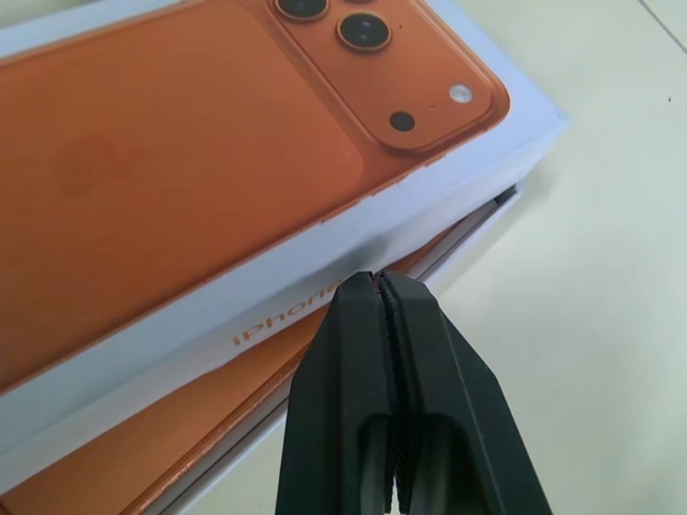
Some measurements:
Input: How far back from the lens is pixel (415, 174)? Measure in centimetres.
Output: 10.1 centimetres
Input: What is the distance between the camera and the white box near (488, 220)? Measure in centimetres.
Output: 13.2 centimetres
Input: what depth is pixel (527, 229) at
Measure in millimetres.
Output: 156 millimetres
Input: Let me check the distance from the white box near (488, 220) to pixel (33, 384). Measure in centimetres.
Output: 12.2 centimetres
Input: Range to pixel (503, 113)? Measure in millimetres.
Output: 112 millimetres
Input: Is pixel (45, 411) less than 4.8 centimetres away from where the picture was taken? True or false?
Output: False
